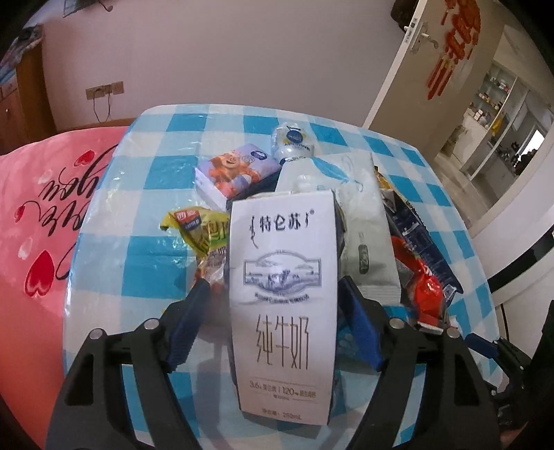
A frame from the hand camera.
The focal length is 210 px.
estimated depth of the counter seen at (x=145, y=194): 18.7 cm.
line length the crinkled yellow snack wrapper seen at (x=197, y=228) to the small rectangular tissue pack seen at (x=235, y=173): 7.7 cm.
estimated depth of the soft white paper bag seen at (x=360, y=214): 13.7 cm.
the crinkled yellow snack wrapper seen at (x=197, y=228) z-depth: 13.3 cm.
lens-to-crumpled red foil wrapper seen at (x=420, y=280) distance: 12.3 cm.
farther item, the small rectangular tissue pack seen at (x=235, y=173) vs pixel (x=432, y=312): The small rectangular tissue pack seen at (x=235, y=173).
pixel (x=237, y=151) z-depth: 21.0 cm.
